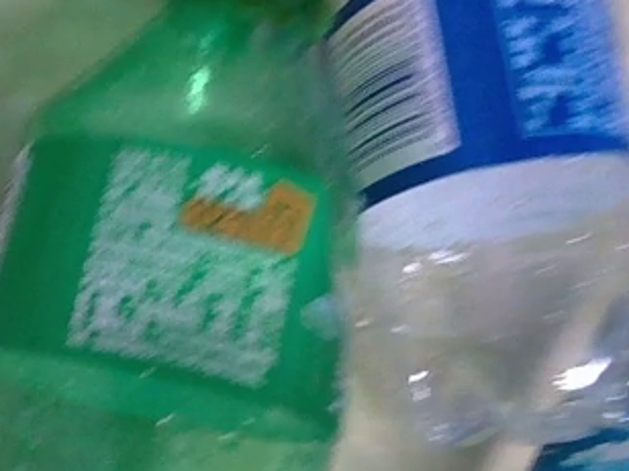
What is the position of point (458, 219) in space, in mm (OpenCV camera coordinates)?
(24, -3, 143)

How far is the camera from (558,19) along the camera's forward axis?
0.15 meters

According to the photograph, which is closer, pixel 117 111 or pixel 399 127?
pixel 117 111

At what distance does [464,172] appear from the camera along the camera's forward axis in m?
0.14

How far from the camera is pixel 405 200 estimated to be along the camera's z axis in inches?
5.77

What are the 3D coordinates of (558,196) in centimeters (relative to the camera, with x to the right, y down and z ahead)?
(4.0, -0.6, 14.1)

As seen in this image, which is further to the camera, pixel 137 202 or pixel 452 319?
pixel 452 319

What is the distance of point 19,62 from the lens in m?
0.16

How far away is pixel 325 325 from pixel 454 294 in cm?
4.1

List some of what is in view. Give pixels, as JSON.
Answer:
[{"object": "clear bottle", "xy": [482, 190]}]

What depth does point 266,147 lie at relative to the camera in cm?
11.8

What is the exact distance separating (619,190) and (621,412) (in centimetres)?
3.8

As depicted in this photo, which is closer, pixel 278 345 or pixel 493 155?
pixel 278 345

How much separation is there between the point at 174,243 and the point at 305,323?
2.1 cm

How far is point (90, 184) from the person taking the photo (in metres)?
0.10

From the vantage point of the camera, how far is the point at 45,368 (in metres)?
0.10

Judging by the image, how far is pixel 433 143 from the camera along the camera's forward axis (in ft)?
0.47
